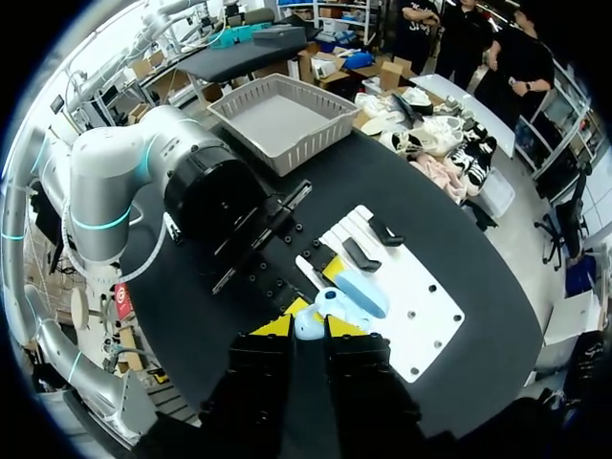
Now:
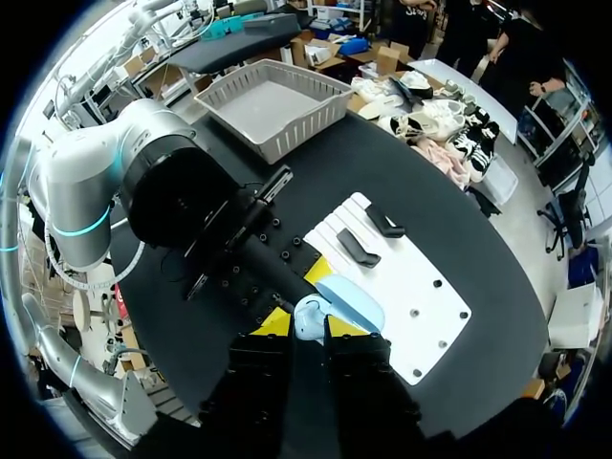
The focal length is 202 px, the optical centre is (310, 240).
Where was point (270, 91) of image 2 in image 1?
[280, 105]
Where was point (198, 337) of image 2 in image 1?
[207, 335]
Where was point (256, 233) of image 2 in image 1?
[280, 236]
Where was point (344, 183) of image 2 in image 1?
[349, 196]
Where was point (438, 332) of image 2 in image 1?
[433, 333]
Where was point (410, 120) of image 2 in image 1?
[411, 136]
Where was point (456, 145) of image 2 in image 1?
[454, 161]
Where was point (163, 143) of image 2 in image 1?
[210, 153]
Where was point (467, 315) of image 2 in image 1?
[460, 317]
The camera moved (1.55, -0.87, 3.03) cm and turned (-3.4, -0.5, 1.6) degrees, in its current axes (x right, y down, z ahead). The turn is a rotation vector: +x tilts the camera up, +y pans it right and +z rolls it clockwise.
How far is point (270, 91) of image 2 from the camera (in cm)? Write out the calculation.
Match in image 1: (280, 105)
Lens distortion: too large to triangulate
Depth ≈ 45.3 cm
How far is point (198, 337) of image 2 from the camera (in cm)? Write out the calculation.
Match in image 1: (207, 335)
Lens distortion: too large to triangulate
Depth ≈ 27.7 cm
